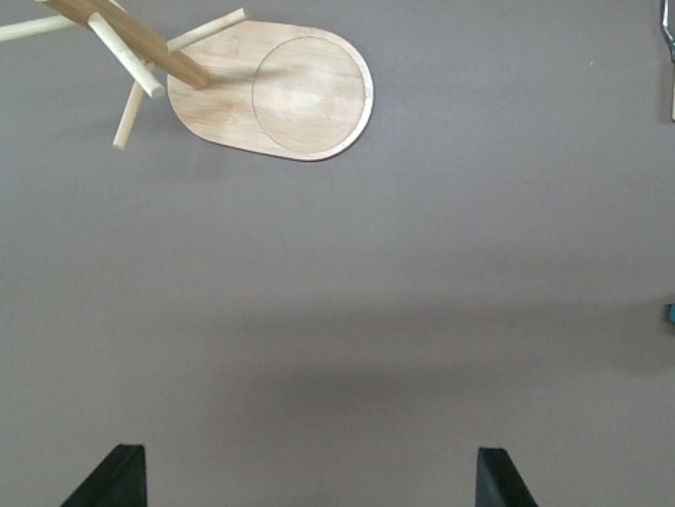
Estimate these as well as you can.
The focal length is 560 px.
> what is distance of the rack near [273, 94] to the camera
No need to be exact.
It's 59 cm away.
> Who's closer to the camera, the point at [346, 373] or the point at [78, 22]?
It looks like the point at [78, 22] is nearer.
> Quick one: depth of the point at [194, 373]? No need to be exact.
I'd estimate 63 cm.
> Based on this photo, what's the distance between the point at [665, 449] and the rack near [273, 94]? No need to be exact.
Estimated: 58 cm.
